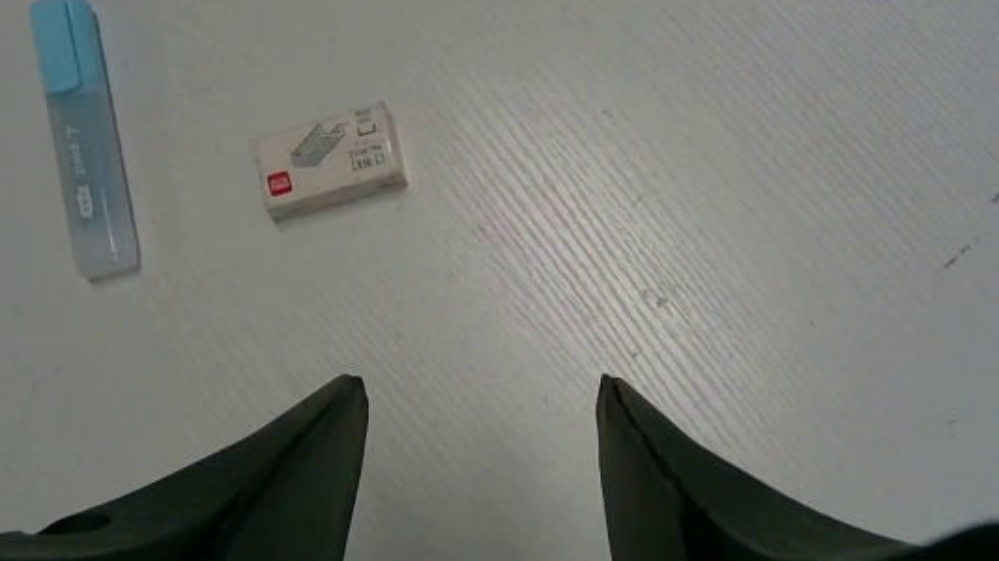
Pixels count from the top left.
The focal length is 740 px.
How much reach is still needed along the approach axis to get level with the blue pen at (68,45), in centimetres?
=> 18.5 centimetres
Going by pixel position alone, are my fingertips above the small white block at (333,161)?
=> no
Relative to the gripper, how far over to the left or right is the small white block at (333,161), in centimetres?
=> 6.2 centimetres left
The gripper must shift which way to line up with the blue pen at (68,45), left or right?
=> left
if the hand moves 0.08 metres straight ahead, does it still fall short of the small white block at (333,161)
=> yes
